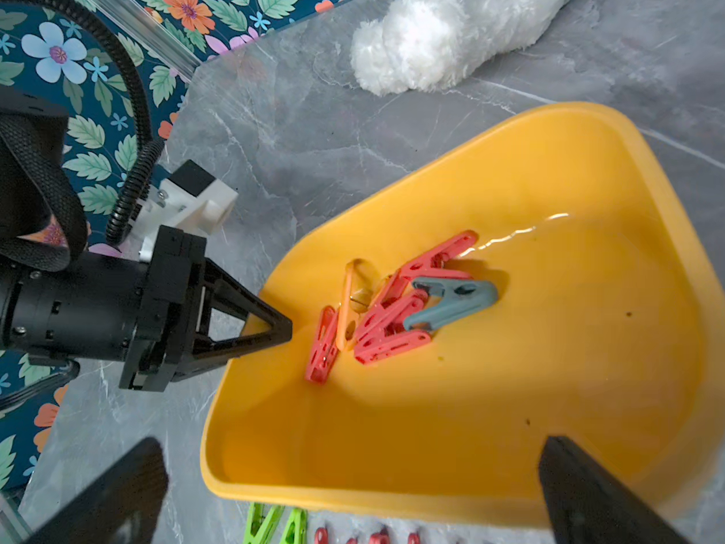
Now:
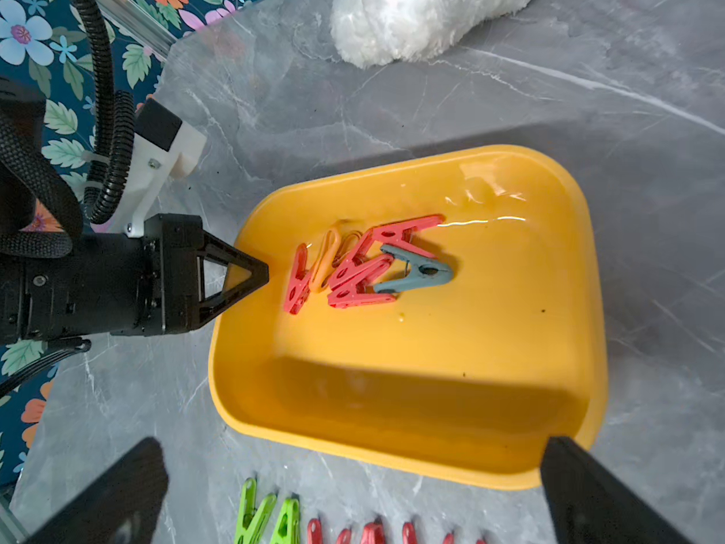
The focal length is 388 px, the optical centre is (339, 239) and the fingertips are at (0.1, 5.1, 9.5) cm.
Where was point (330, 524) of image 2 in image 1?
[337, 534]
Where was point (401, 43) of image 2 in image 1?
[418, 75]
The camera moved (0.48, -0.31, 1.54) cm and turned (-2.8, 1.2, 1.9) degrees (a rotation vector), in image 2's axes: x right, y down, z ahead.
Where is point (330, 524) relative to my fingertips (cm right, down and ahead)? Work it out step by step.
In image 1: (337, 534)
Lens distortion: small
Corrected for the turn = (337, 534) rotated by (2.8, -1.2, -1.9) degrees = (338, 505)
Parallax in y = 505 - 524 = -19 px
Pixels from centre = 505 - 239 = 266 px
Depth = (focal length × move down - pixels from centre × move ahead) / parallax = (388 × (-0.31) - 266 × 1.54) / (-19) = (-120.28 - 409.64) / (-19) = -529.92 / (-19) = 27.9 cm
Right of the camera ≈ -0.7 cm
Down from the camera ≈ 19.2 cm
Offset = (right, down, depth) - fingertips = (-0.7, 19.2, 27.9) - (0.1, 5.1, 9.5) = (-0.8, 14.1, 18.4) cm
Between the fingers? no
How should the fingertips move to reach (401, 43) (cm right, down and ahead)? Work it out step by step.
In image 1: (418, 75)
Lens distortion: small
Corrected for the turn = (418, 75) rotated by (2.8, -1.2, -1.9) degrees = (405, 50)
Parallax in y = 50 - 43 = 7 px, too small to triangulate
Depth by eye ≈ 24.6 cm
Right of the camera ≈ 3.9 cm
Down from the camera ≈ -11.6 cm
Offset = (right, down, depth) - fingertips = (3.9, -11.6, 24.6) - (0.1, 5.1, 9.5) = (3.8, -16.7, 15.1) cm
Between the fingers? no
